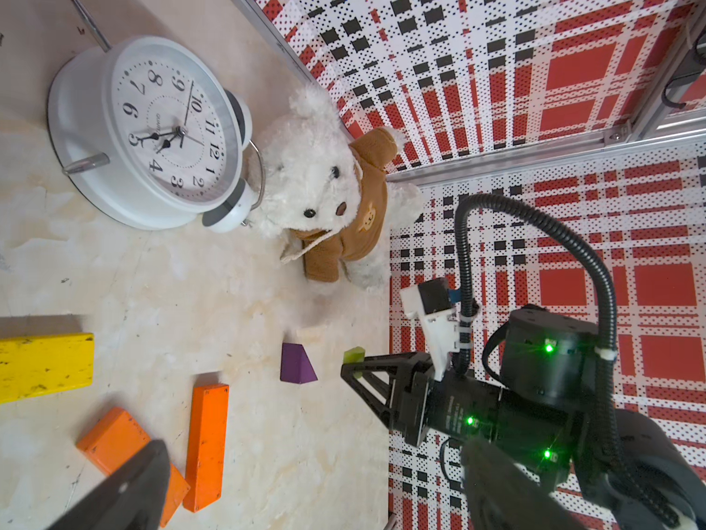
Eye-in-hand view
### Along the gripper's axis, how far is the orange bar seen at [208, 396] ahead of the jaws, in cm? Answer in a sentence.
The axial distance from the jaws to the orange bar seen at [208, 396] is 13.2 centimeters.

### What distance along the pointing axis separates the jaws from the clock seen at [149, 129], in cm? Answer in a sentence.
Measured along the approach axis, the fingertips are short of the clock seen at [149, 129] by 15.0 centimeters.

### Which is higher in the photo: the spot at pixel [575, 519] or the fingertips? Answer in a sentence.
The fingertips are higher in the photo.

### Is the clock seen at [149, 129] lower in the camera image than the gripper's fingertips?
No.

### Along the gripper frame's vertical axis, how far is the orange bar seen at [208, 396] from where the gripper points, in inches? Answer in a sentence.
The gripper's vertical error to the orange bar seen at [208, 396], expressed in its own frame, is 4.5 inches down.

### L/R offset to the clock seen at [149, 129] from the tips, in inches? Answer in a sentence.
To be in line with the clock seen at [149, 129], the fingertips should slide 4.0 inches left.

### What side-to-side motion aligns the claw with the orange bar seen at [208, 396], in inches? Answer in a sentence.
Compared with the fingertips, the orange bar seen at [208, 396] sits off to the side by 3.5 inches left.

